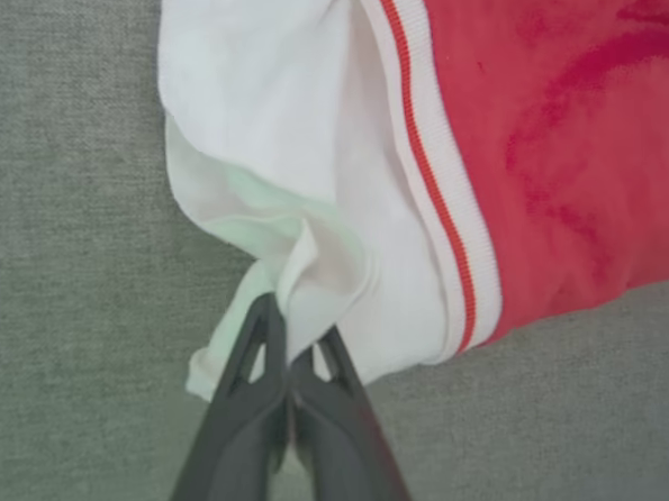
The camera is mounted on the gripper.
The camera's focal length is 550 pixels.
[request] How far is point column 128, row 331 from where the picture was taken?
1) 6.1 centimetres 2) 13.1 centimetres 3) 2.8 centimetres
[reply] 2) 13.1 centimetres
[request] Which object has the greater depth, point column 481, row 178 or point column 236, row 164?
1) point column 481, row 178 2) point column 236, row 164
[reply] 1) point column 481, row 178
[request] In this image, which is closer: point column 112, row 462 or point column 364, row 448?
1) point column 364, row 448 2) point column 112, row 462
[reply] 1) point column 364, row 448
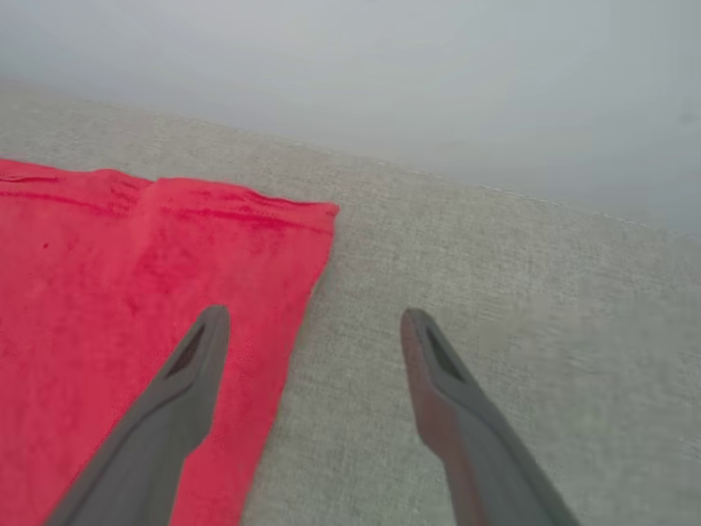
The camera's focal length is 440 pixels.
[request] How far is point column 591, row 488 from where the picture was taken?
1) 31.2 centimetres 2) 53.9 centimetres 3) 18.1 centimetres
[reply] 3) 18.1 centimetres
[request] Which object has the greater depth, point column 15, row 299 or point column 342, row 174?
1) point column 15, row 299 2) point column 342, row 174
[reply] 2) point column 342, row 174
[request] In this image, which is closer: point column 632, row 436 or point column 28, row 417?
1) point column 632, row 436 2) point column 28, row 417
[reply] 2) point column 28, row 417
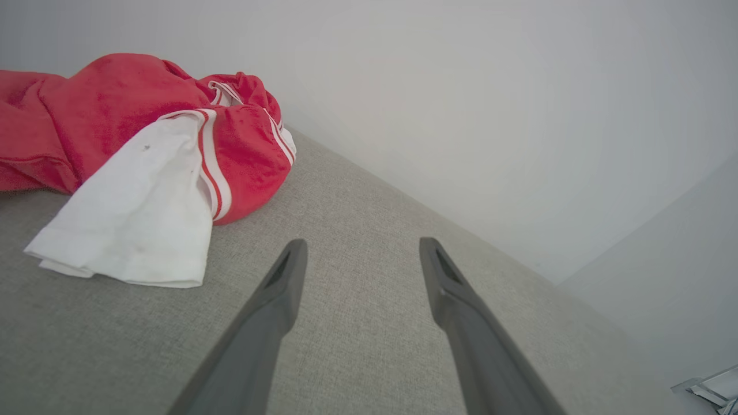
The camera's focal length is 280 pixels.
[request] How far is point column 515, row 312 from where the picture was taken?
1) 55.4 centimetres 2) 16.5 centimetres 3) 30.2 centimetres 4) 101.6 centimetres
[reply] 3) 30.2 centimetres
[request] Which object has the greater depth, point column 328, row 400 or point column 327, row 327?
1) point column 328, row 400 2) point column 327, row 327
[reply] 2) point column 327, row 327
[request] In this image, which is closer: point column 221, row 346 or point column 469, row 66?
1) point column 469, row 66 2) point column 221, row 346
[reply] 2) point column 221, row 346
